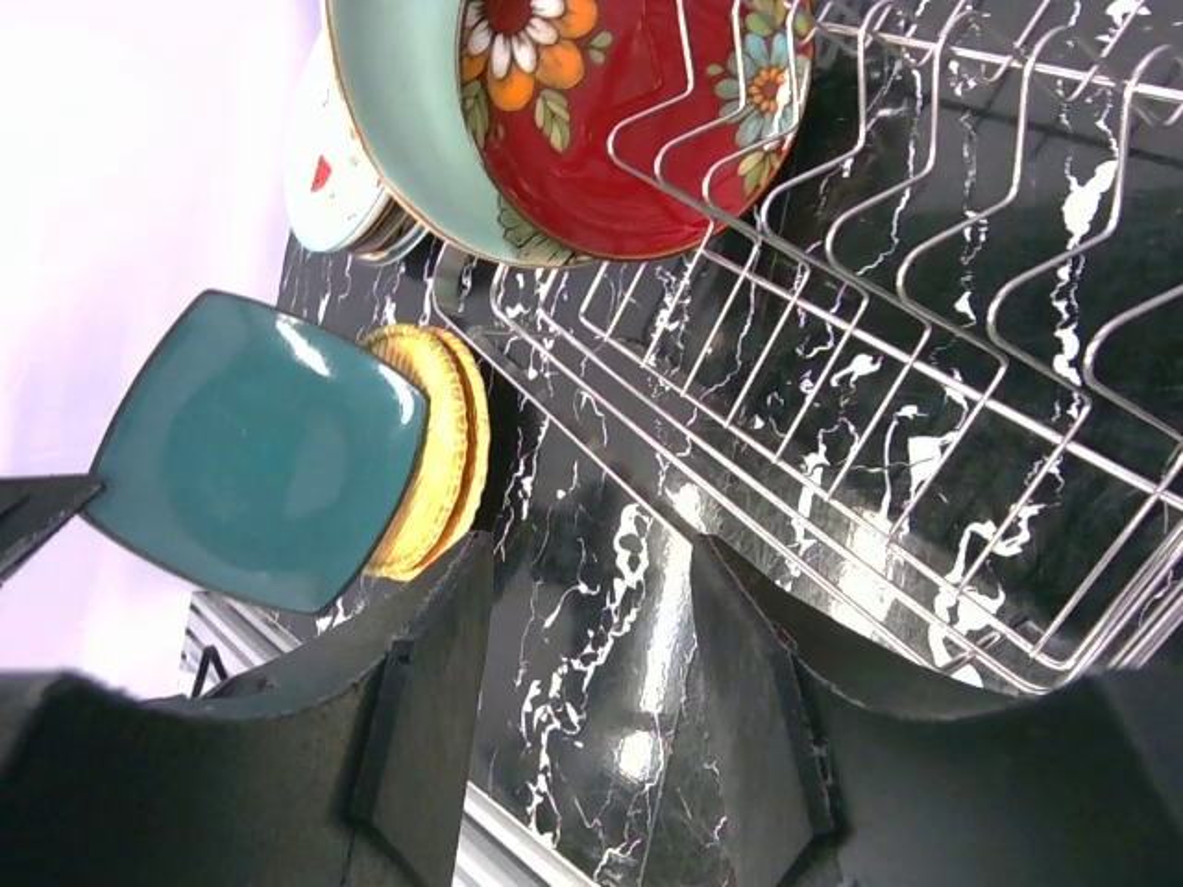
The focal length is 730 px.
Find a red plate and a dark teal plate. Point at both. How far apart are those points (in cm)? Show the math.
Red plate: at (551, 69), depth ≈ 30.0 cm
Dark teal plate: at (256, 457), depth ≈ 47.3 cm
Offset in the image plane ≈ 26.3 cm
Depth offset = 47.3 - 30.0 = 17.3 cm
Distance = sqrt(offset in the image plane^2 + depth offset^2) = sqrt(26.3^2 + 17.3^2) = 31.5 cm
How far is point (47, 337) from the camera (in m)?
0.69
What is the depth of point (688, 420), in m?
0.38
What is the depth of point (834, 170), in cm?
33.3
